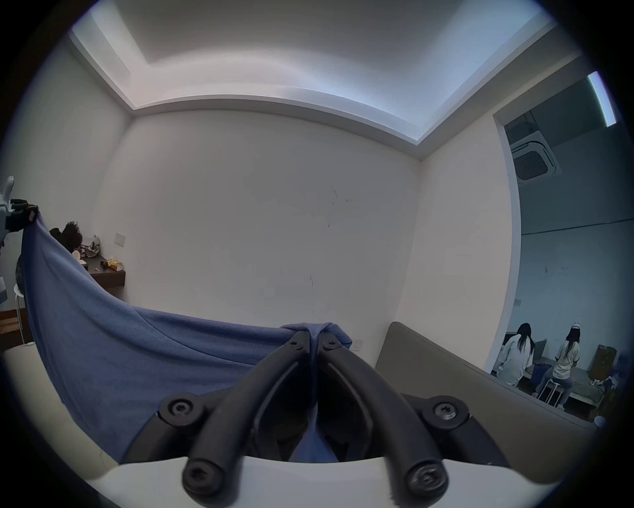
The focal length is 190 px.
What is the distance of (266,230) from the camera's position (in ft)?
4.03

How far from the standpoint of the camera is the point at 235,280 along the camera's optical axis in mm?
1195

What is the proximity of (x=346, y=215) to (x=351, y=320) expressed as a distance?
74.3 centimetres

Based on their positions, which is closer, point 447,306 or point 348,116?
point 447,306

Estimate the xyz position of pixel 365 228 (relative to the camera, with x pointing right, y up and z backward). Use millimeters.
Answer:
(347, 187, -1301)

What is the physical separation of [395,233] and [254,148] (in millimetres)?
1249

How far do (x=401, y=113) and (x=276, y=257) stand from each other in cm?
166.1

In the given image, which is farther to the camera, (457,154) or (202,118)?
(202,118)

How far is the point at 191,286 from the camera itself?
1.16 meters

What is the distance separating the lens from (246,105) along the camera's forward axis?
1.16m

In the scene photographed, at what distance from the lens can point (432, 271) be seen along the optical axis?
1034mm

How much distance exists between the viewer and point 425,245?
117.0cm

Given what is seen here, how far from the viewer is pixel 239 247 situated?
47.38 inches

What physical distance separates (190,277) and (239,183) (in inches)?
30.43

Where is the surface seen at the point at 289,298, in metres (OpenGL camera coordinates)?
(-0.184, -0.299, -1.230)

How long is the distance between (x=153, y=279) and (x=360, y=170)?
185.0 cm

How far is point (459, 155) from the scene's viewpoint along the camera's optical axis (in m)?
0.90

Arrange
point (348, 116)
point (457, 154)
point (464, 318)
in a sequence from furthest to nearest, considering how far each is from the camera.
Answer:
1. point (348, 116)
2. point (457, 154)
3. point (464, 318)

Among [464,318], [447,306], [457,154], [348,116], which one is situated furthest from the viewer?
[348,116]

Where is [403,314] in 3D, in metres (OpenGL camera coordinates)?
(0.618, -0.430, -1.210)

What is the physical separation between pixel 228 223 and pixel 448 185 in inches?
60.16

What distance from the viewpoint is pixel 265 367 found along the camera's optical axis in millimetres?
71

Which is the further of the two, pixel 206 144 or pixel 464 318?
pixel 206 144
